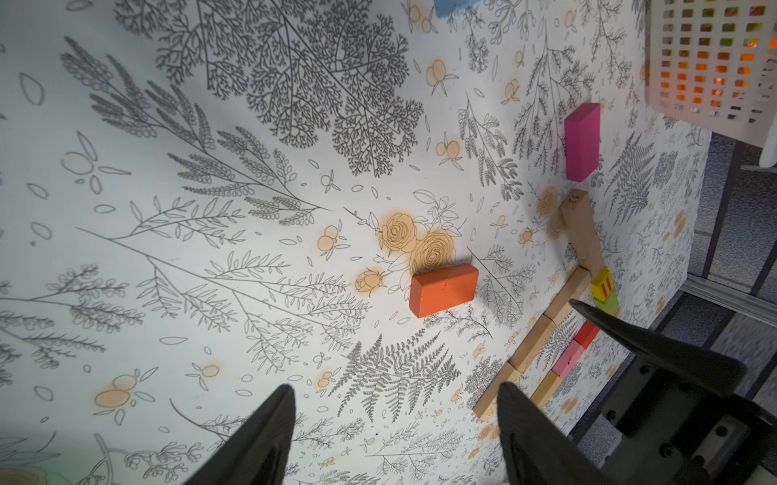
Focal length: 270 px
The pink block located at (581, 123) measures 3 centimetres across.
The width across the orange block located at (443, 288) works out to 3 centimetres.
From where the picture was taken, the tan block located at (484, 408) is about 35 centimetres away.
